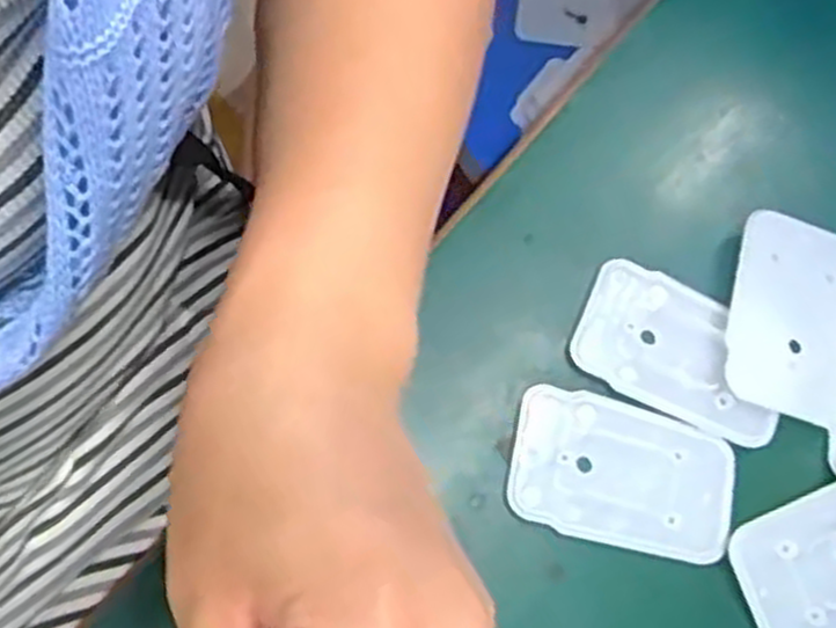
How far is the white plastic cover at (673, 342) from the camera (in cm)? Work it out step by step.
Edge pixels: (574, 331), (778, 421)
Actual span ≈ 7.3 cm
Apparent span = √((778 − 574)² + (421 − 331)²) = 223 px
Focal length ≈ 920 px
Distance = focal length × actual span / apparent span = 920 × 7.3 / 223 = 30.1 cm
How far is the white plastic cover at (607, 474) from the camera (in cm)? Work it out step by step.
Edge pixels: (511, 449), (732, 498)
Actual span ≈ 7.1 cm
Apparent span = √((732 − 511)² + (498 − 449)²) = 226 px
Distance = focal length × actual span / apparent span = 920 × 7.1 / 226 = 28.9 cm
